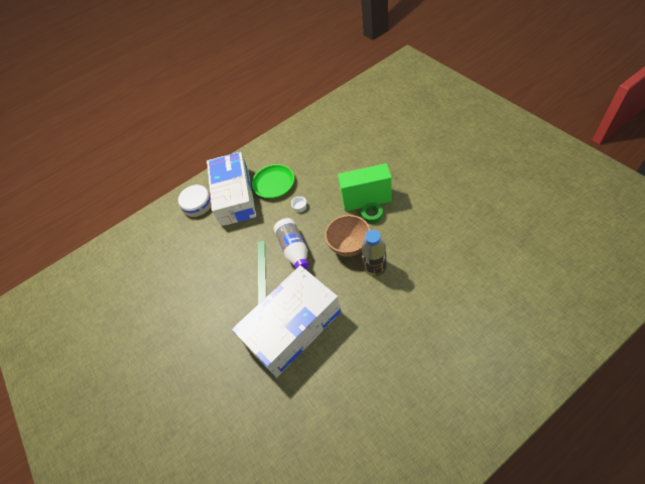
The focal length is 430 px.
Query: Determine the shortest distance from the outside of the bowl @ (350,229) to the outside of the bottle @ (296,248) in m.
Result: 0.048
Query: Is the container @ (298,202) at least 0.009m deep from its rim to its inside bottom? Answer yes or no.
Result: Yes.
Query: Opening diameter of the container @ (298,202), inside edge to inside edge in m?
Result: 0.036
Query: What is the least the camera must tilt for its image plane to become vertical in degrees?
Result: 56
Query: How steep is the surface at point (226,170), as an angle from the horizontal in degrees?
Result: 0
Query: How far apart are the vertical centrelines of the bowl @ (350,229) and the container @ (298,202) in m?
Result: 0.177
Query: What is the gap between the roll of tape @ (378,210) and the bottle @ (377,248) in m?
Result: 0.091
